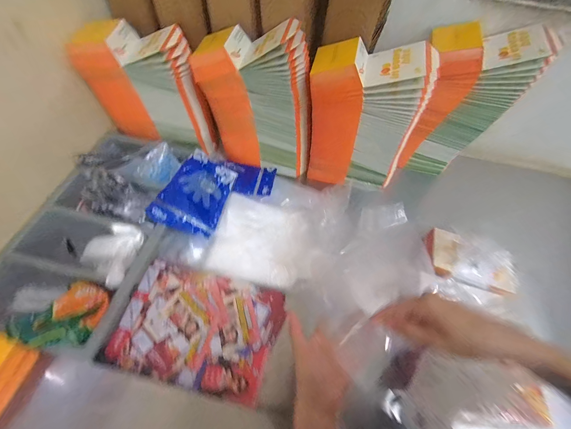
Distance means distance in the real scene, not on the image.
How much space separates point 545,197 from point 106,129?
1.42m

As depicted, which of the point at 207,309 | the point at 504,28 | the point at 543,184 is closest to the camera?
the point at 207,309

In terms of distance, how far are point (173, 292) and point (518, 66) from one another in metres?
0.84

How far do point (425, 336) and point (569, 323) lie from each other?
1220 millimetres

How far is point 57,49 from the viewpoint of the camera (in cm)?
53.9

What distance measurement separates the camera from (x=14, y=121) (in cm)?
50.6

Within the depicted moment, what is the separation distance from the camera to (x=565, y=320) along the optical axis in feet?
3.28

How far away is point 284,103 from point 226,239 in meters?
0.34

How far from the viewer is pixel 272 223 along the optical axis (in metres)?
0.65

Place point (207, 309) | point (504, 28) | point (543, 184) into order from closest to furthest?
point (207, 309)
point (504, 28)
point (543, 184)

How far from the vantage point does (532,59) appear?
503 millimetres

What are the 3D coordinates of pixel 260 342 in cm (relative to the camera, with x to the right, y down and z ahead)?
(-4.9, 25.2, 50.6)

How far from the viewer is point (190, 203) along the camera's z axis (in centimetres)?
61.2

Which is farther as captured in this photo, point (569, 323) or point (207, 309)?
point (569, 323)

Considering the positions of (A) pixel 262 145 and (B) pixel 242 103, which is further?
(A) pixel 262 145

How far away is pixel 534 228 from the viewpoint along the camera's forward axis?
1.00 metres

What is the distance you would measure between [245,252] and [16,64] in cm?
57.0

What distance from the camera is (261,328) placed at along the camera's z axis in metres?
0.52

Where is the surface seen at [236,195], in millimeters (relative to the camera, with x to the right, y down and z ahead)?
(-127, -49, 659)

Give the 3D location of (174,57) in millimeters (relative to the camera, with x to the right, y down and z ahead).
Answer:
(-238, -337, 554)

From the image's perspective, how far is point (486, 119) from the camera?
0.62 metres

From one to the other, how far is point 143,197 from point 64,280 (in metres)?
0.23

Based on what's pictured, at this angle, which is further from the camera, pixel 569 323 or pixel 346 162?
pixel 569 323
